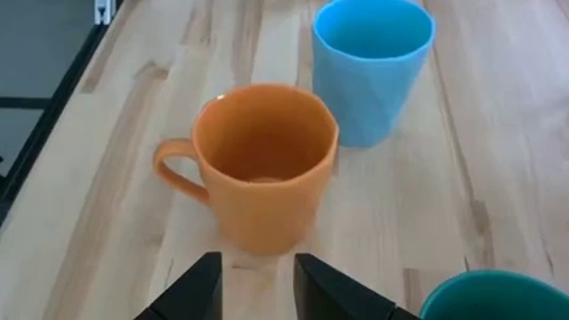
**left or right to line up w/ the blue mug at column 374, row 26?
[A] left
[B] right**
B

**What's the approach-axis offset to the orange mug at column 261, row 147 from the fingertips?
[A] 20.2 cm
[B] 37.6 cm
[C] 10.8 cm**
A

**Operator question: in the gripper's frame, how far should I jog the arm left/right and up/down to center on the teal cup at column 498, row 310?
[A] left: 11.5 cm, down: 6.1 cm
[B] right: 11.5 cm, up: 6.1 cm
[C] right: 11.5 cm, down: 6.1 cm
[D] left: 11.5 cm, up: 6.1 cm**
C

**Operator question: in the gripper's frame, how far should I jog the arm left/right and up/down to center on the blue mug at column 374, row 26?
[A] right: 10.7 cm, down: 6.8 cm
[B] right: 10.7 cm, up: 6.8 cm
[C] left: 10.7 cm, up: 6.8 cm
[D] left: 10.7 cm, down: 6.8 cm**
B

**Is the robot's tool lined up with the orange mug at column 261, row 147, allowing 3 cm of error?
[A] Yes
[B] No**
A

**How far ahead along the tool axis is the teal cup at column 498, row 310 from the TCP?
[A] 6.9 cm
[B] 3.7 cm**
A

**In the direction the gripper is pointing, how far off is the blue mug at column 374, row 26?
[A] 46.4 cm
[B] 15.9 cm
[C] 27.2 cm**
C

